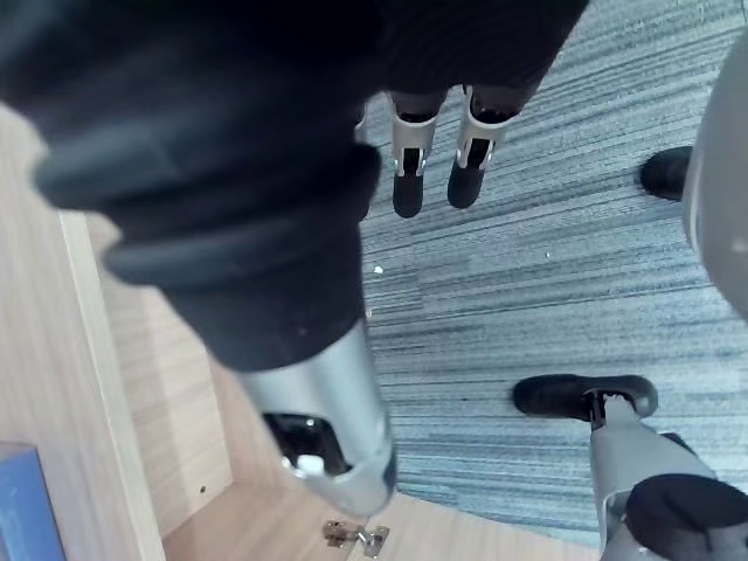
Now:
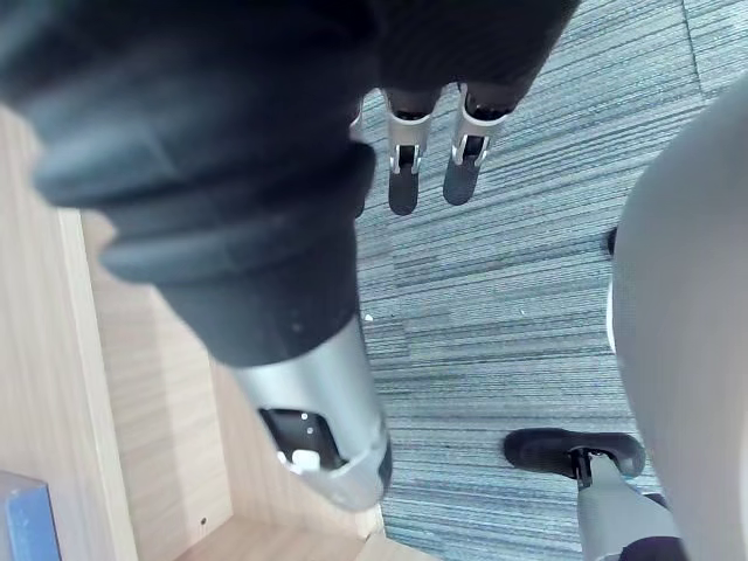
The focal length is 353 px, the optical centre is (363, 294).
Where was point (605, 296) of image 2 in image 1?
[638, 234]
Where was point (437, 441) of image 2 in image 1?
[453, 394]
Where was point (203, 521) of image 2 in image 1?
[203, 490]
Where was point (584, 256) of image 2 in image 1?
[617, 192]
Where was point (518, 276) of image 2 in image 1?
[544, 216]
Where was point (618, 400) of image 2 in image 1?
[646, 342]
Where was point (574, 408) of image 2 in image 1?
[599, 352]
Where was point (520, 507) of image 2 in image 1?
[539, 455]
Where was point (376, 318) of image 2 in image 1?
[387, 269]
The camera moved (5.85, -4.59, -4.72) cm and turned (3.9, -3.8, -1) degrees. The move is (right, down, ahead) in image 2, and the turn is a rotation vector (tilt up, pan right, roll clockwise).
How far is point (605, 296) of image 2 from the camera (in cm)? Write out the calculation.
Same point in image 1: (638, 234)
Lens distortion: small
Corrected for the turn = (638, 234) rotated by (-3.9, 3.8, 1) degrees = (676, 261)
Disparity in x = 676 - 605 = 71 px
Pixels from centre = 676 - 363 = 313 px
Depth = (focal length * move right - pixels from centre * move ahead) / disparity = (353 * 5.85 - 313 * (-4.72)) / 71 = (2065.05 - (-1477.36)) / 71 = 3542.41 / 71 = 49.9 cm
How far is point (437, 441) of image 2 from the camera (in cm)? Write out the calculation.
Same point in image 1: (453, 394)
Lens distortion: small
Corrected for the turn = (453, 394) rotated by (-3.9, 3.8, 1) degrees = (479, 425)
Disparity in x = 479 - 437 = 42 px
Pixels from centre = 479 - 363 = 116 px
Depth = (focal length * move right - pixels from centre * move ahead) / disparity = (353 * 5.85 - 116 * (-4.72)) / 42 = (2065.05 - (-547.52)) / 42 = 2612.57 / 42 = 62.2 cm
